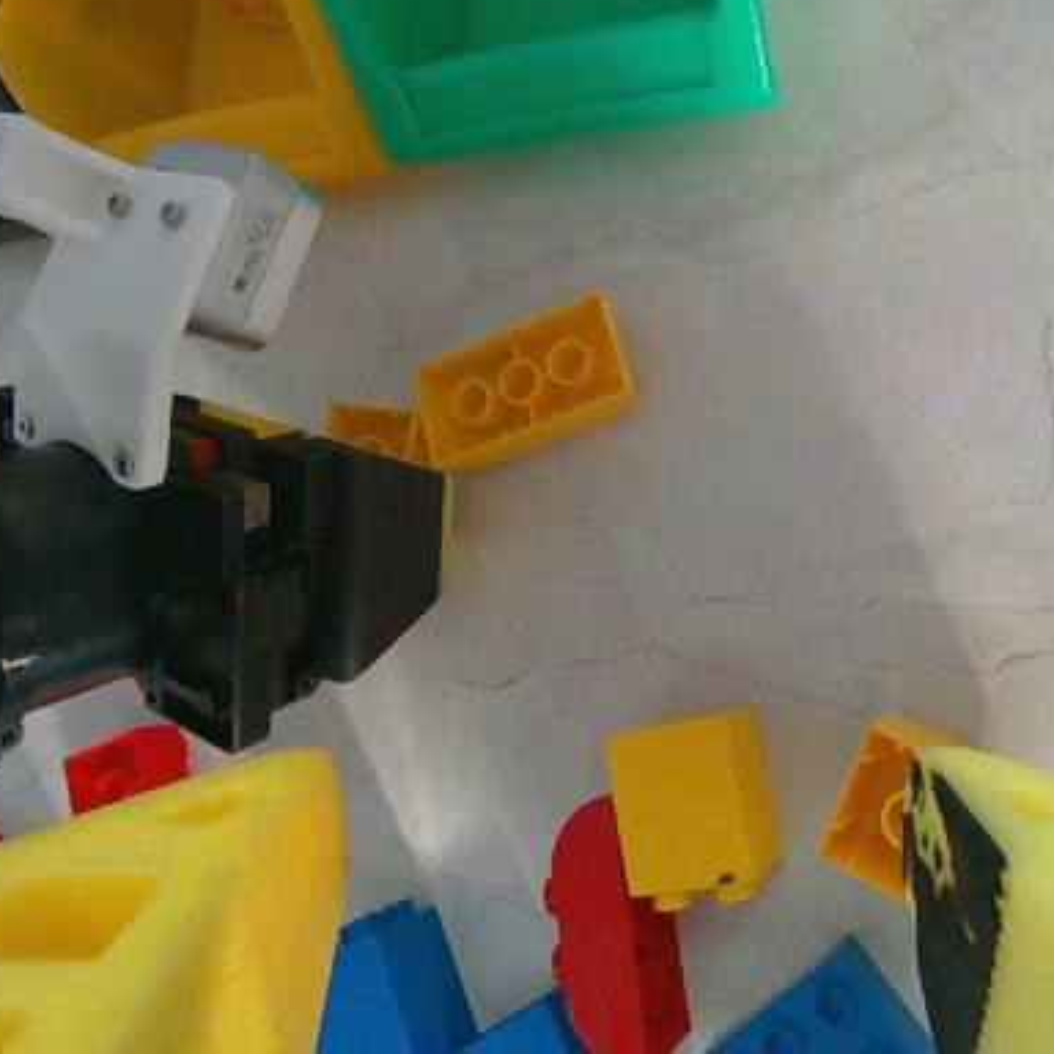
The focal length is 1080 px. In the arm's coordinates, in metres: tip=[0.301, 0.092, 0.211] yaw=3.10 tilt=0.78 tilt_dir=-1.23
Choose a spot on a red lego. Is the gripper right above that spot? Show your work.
Red lego: at (613, 934)
Spot straight below the gripper: (875, 724)
Gap right in the image ≈ -0.067 m
Gap up in the image ≈ -0.050 m
Image right, in the arm's axes = (cos(yaw), sin(yaw)) = (cos(3.10), sin(3.10)) = (-0.999, 0.042)
Image up, in the arm's axes = (-sin(yaw), cos(yaw)) = (-0.042, -0.999)
Move = gap right * image right + gap up * image up = -0.067 * (-0.999, 0.042) + (-0.050) * (-0.042, -0.999) = (0.069, 0.047) m
Target = tip + move = (0.301, 0.092) + (0.069, 0.047) = (0.370, 0.139) m
Length of the move = sqrt(0.069^2 + 0.047^2) = 0.083 m
Lined up (within 0.02 m)? 0.083 >= 0.02, so no
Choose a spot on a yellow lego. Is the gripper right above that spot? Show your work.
Yellow lego: at (698, 800)
Spot straight below the gripper: (875, 724)
Gap right in the image ≈ -0.043 m
Gap up in the image ≈ -0.018 m
Image right, in the arm's axes = (cos(yaw), sin(yaw)) = (cos(3.10), sin(3.10)) = (-0.999, 0.042)
Image up, in the arm's axes = (-sin(yaw), cos(yaw)) = (-0.042, -0.999)
Move = gap right * image right + gap up * image up = -0.043 * (-0.999, 0.042) + (-0.018) * (-0.042, -0.999) = (0.044, 0.016) m
Target = tip + move = (0.301, 0.092) + (0.044, 0.016) = (0.345, 0.108) m
Length of the move = sqrt(0.044^2 + 0.016^2) = 0.047 m
Lined up (within 0.02 m)? 0.047 >= 0.02, so no
